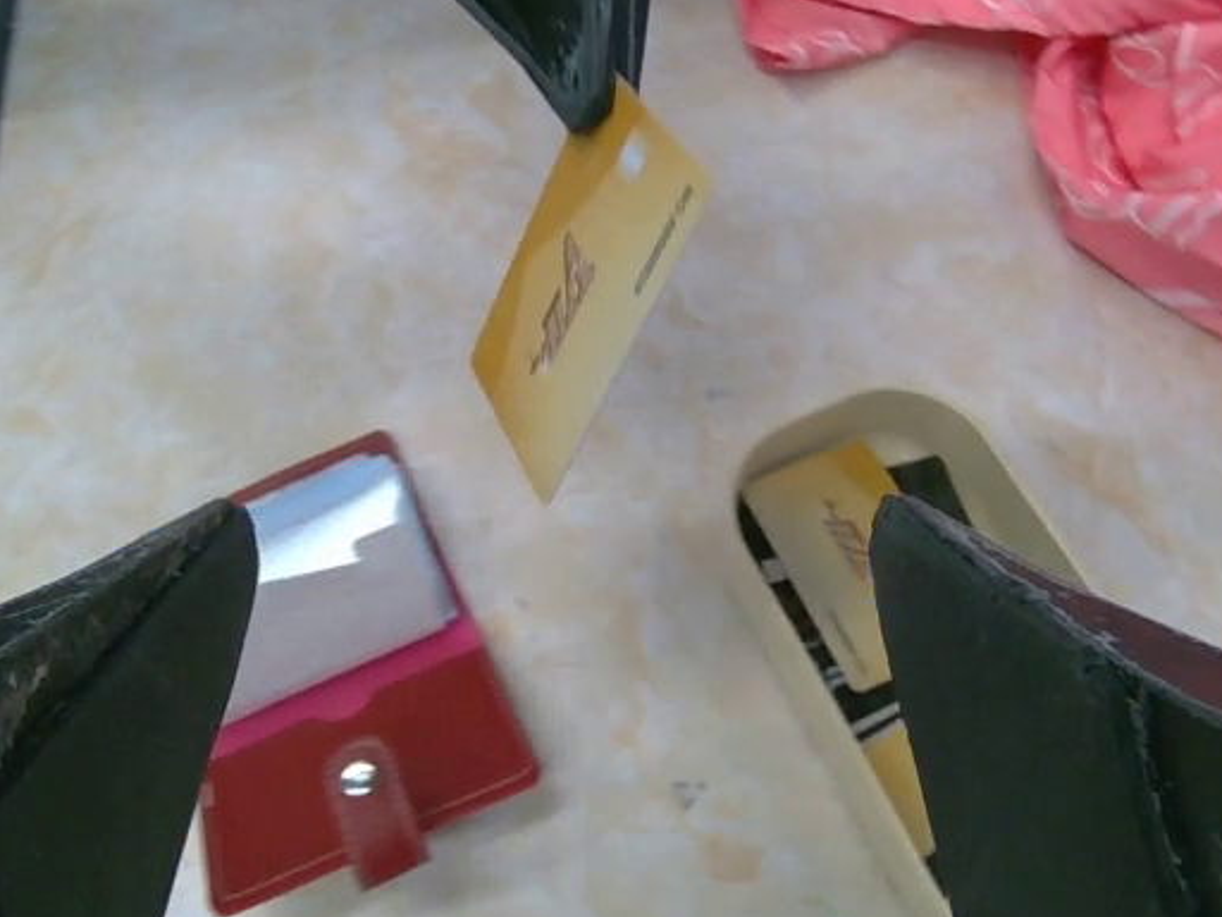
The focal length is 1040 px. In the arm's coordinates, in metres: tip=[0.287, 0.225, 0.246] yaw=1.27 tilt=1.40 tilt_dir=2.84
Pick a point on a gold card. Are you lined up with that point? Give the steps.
Gold card: at (628, 182)
Going straight down, the gripper lands at: (557, 788)
Gap right in the image ≈ 0.013 m
Gap up in the image ≈ 0.085 m
Image right, in the arm's axes = (cos(yaw), sin(yaw)) = (cos(1.27), sin(1.27)) = (0.296, 0.955)
Image up, in the arm's axes = (-sin(yaw), cos(yaw)) = (-0.955, 0.296)
Move = gap right × image right + gap up × image up = 0.013 × (0.296, 0.955) + 0.085 × (-0.955, 0.296) = (-0.077, 0.038) m
Target = tip + move = (0.287, 0.225) + (-0.077, 0.038) = (0.210, 0.263) m
Distance to move = √((-0.077)² + 0.038²) = 0.086 m
Lined up (within 0.02 m)? 0.086 ≥ 0.02, so no
